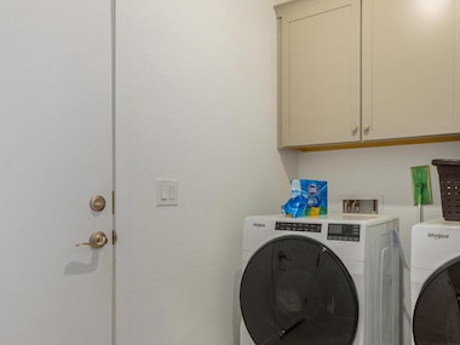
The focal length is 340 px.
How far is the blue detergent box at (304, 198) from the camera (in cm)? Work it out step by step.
Endpoints: (281, 207), (327, 207)
Actual size ≈ 24.8 cm
Size in the image = 327 - 281 = 46 px
Distance = focal length * actual size / size in the image = 340 * 24.8 / 46 = 183.3 cm
